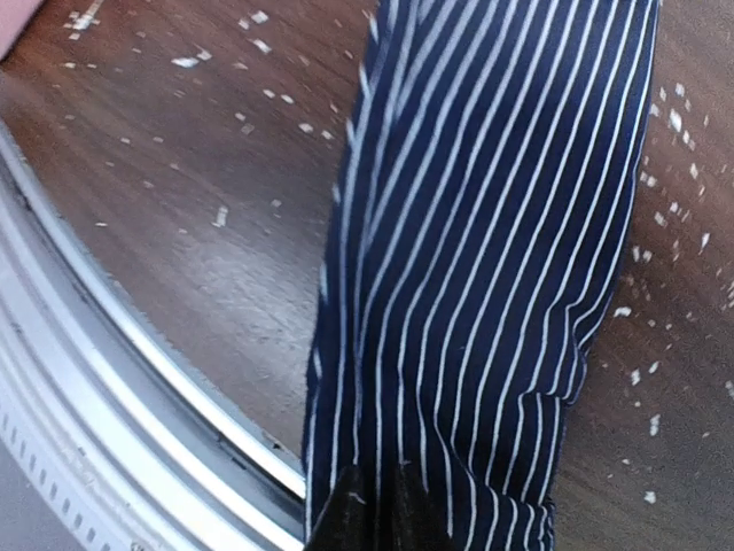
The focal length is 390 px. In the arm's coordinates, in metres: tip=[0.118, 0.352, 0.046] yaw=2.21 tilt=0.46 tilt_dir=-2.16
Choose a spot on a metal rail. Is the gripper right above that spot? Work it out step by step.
Metal rail: pixel (115, 379)
Spot straight below the gripper: (390, 445)
Error right in the image ≈ -0.121 m
Error up in the image ≈ 0.011 m
Image right, in the arm's axes = (cos(yaw), sin(yaw)) = (cos(2.21), sin(2.21)) = (-0.597, 0.803)
Image up, in the arm's axes = (-sin(yaw), cos(yaw)) = (-0.803, -0.597)
Move = error right × image right + error up × image up = -0.121 × (-0.597, 0.803) + 0.011 × (-0.803, -0.597) = (0.063, -0.104) m
Target = tip + move = (0.118, 0.352) + (0.063, -0.104) = (0.181, 0.248) m
Length of the move = √(0.063² + (-0.104)²) = 0.122 m
Lined up (within 0.02 m)? 0.122 ≥ 0.02, so no
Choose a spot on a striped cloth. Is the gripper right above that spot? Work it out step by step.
Striped cloth: pixel (493, 230)
Spot straight below the gripper: (390, 445)
Error right in the image ≈ 0.033 m
Error up in the image ≈ 0.068 m
Image right, in the arm's axes = (cos(yaw), sin(yaw)) = (cos(2.21), sin(2.21)) = (-0.597, 0.803)
Image up, in the arm's axes = (-sin(yaw), cos(yaw)) = (-0.803, -0.597)
Move = error right × image right + error up × image up = 0.033 × (-0.597, 0.803) + 0.068 × (-0.803, -0.597) = (-0.074, -0.014) m
Target = tip + move = (0.118, 0.352) + (-0.074, -0.014) = (0.044, 0.338) m
Length of the move = √((-0.074)² + (-0.014)²) = 0.075 m
Lined up (within 0.02 m)? 0.075 ≥ 0.02, so no
